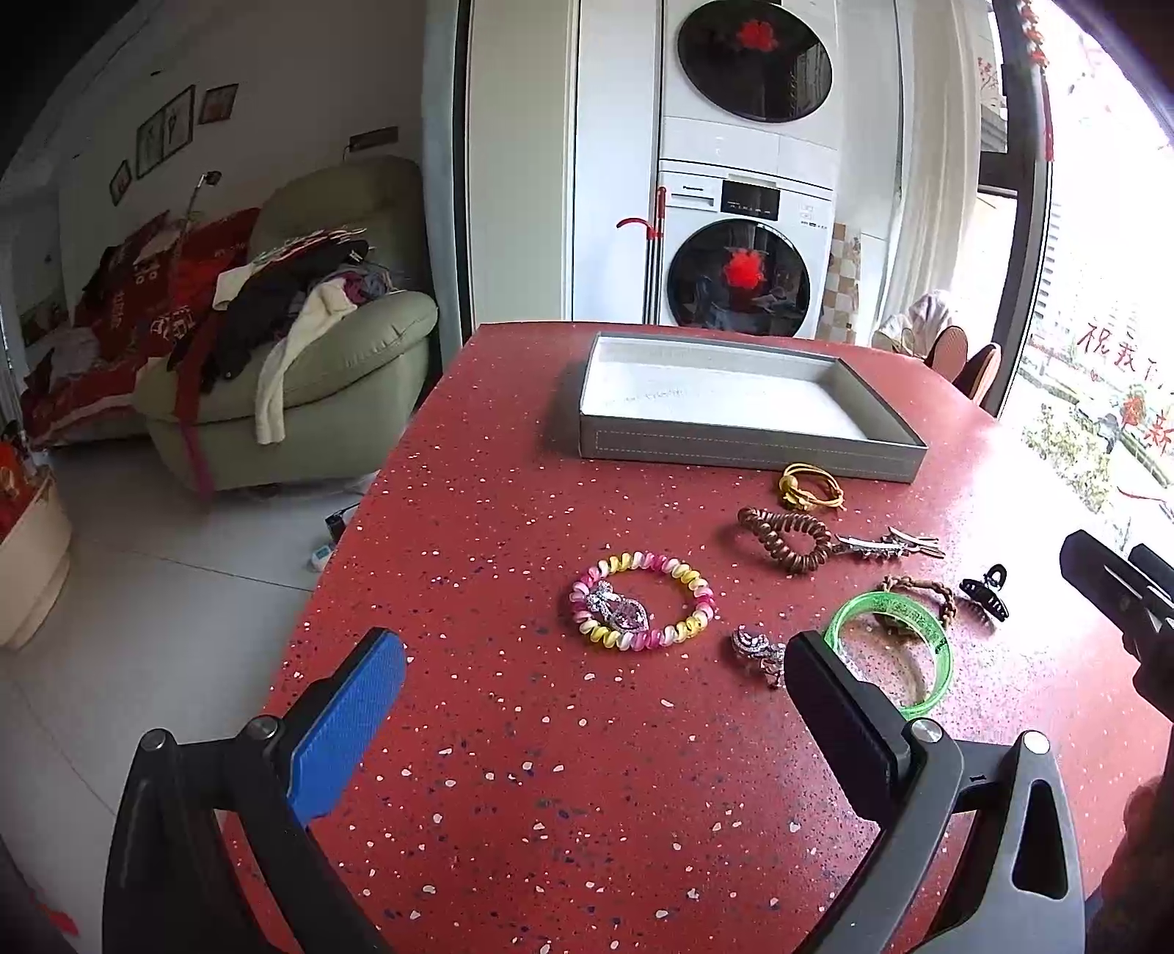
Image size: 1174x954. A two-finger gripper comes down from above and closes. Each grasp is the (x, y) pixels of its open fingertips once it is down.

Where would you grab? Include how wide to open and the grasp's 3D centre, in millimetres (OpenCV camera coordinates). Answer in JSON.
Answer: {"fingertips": [[723, 524], [833, 576]], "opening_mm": 75, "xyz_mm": [109, 28, 250]}

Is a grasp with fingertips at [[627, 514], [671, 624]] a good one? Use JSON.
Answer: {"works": false, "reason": "slips"}

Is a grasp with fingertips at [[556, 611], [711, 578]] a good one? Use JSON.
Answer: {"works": true}

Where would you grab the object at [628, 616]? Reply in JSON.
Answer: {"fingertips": [[622, 545], [668, 671]]}

